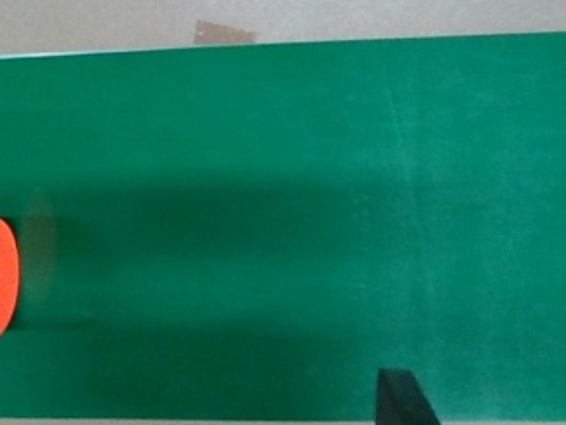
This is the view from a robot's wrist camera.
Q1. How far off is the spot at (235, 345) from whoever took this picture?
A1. About 27.2 centimetres from the camera.

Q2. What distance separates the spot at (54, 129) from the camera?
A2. Depth: 25.5 centimetres.

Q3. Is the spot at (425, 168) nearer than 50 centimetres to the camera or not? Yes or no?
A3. yes

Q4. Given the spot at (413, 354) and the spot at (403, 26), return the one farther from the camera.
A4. The spot at (403, 26) is further away.

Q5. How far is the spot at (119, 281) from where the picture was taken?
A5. 26.7 centimetres or so.

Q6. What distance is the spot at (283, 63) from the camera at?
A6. It's about 25.0 centimetres away.

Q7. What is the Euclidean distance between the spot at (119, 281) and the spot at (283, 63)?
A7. ~10.7 centimetres

